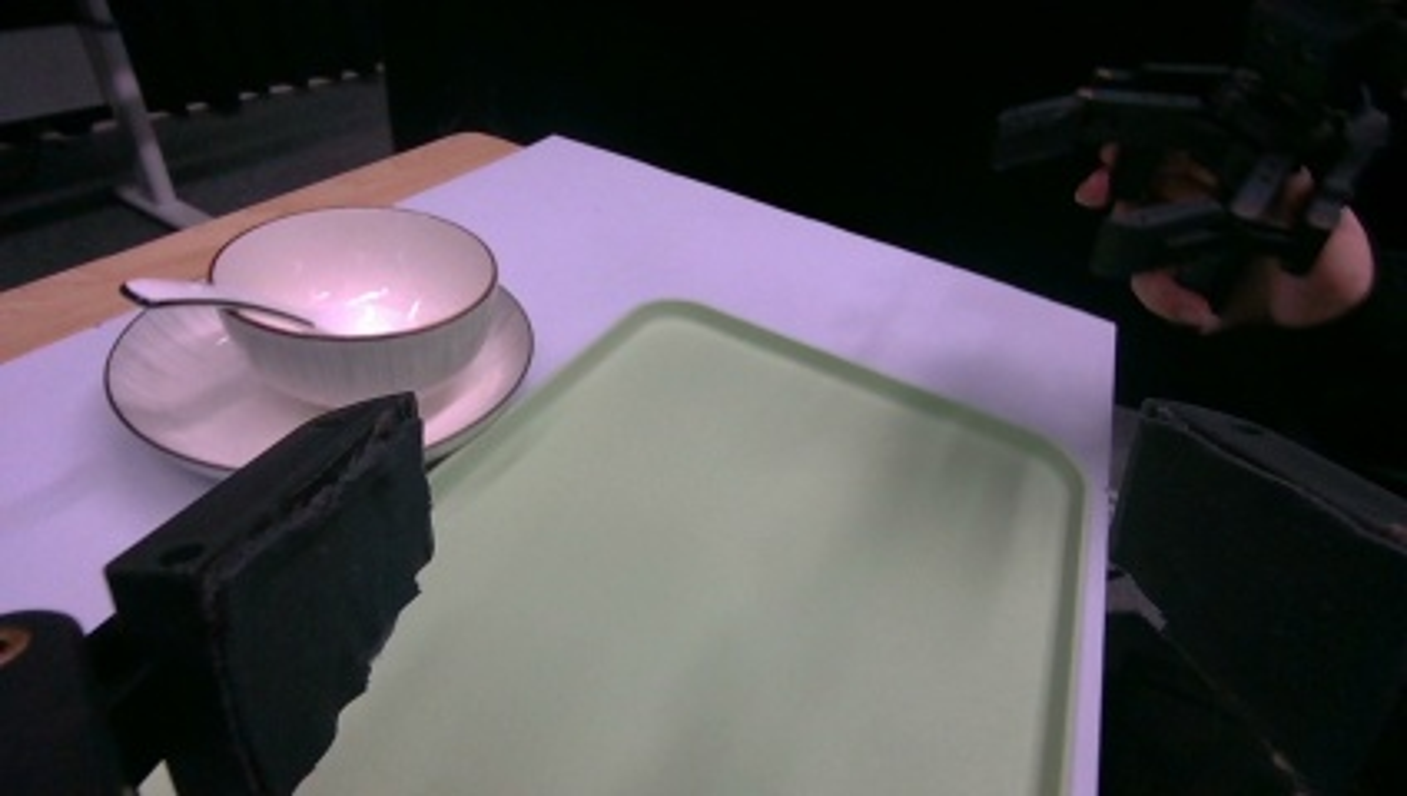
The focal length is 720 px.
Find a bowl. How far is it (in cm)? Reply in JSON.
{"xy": [383, 270], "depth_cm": 35.6}
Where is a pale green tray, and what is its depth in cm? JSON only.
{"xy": [744, 605], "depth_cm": 28.8}
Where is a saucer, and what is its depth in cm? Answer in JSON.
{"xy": [194, 402], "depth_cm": 31.9}
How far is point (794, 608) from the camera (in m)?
0.291
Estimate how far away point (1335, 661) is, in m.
0.064
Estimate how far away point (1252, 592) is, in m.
0.072
